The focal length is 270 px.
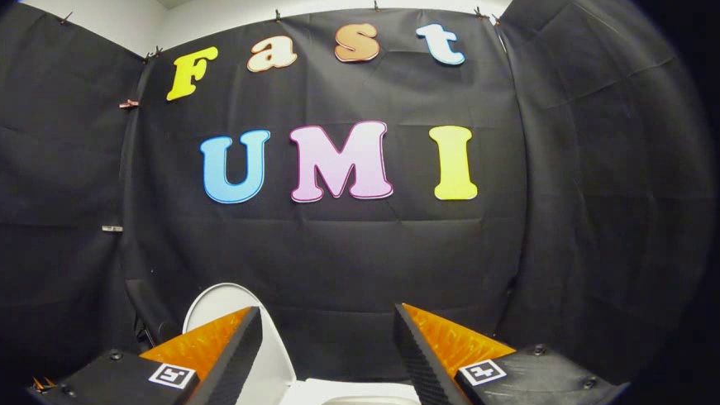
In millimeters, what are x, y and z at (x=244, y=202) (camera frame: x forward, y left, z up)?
(967, 439, -2)

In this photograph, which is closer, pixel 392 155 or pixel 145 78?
pixel 392 155

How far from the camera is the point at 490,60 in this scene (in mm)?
981

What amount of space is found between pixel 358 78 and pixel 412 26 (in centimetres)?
50.3

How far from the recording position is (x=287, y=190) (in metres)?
0.959

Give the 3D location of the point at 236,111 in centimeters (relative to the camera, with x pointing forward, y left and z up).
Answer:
(103.4, 53.1, 45.7)

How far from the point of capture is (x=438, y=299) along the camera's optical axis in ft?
2.904

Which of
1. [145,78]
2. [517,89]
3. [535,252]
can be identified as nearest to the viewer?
[535,252]

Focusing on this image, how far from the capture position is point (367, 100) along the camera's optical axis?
3.277 ft

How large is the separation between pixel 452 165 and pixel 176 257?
3.975 feet

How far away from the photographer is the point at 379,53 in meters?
1.043

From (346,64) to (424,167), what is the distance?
0.624 metres

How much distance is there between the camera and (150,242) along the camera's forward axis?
984 mm

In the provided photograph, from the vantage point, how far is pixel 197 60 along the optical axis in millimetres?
1119

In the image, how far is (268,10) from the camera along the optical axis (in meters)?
1.178

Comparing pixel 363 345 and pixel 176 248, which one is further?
pixel 176 248

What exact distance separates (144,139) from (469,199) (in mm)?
1552
